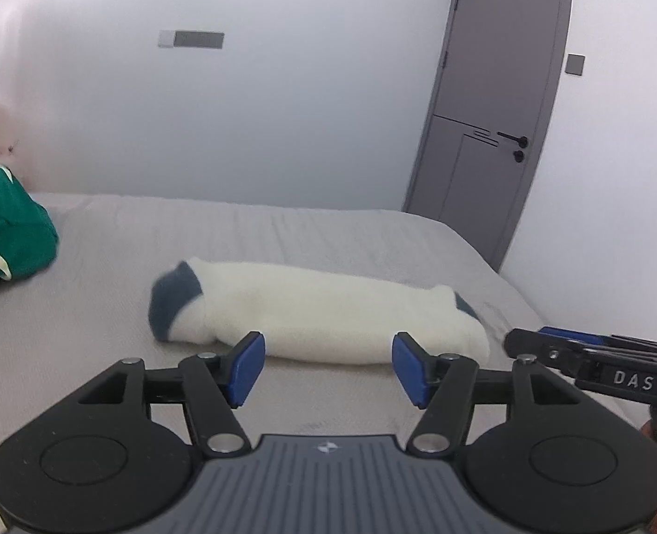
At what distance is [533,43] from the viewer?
1000 mm

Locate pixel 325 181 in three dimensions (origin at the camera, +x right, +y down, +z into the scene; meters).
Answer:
(-0.019, -0.457, 1.801)

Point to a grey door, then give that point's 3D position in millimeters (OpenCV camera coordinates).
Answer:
(492, 119), at (721, -639, 1287)

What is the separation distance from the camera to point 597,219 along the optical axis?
0.84m

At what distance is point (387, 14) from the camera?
55.36 inches

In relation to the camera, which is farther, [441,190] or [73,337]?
[441,190]

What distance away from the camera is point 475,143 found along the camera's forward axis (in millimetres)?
1396

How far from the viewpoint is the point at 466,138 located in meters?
1.45

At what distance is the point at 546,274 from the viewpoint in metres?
1.05

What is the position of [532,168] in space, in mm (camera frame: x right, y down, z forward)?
(783, -369, 1108)

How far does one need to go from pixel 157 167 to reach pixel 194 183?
0.740ft

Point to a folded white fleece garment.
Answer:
[321, 310]

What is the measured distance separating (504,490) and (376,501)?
2.2 centimetres

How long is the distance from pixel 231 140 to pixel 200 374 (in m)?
1.72

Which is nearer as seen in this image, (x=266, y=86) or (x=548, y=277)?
(x=548, y=277)

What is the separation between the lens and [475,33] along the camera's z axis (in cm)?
130.0

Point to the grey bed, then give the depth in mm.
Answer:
(97, 319), 477 mm

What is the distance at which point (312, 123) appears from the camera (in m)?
1.64

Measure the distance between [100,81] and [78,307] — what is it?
58.81 inches

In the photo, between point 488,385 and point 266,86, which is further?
point 266,86
